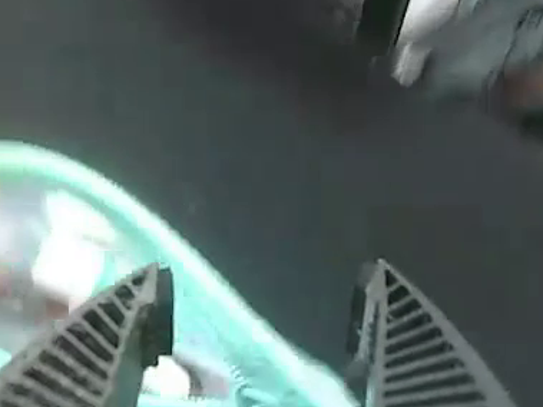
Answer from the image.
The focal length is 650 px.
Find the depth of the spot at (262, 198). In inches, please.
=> 16.2 inches
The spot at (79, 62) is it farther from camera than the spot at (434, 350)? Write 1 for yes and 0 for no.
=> 1
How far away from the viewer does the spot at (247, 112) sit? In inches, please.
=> 17.8 inches
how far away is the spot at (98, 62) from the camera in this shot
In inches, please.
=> 17.9 inches
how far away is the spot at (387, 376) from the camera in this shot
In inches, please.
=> 4.2 inches
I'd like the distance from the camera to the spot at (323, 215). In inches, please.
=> 16.2 inches
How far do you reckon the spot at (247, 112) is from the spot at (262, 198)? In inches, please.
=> 2.9 inches
